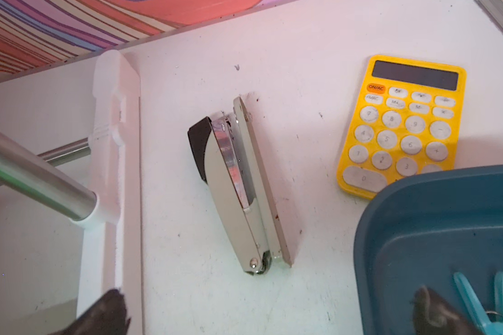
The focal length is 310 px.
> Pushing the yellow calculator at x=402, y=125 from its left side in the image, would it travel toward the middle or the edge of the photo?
the edge
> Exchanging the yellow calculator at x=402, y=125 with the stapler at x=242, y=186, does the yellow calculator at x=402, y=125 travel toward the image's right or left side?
left
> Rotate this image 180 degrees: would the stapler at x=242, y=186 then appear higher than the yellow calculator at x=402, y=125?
yes
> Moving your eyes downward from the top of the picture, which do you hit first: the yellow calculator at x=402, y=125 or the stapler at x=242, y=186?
the yellow calculator
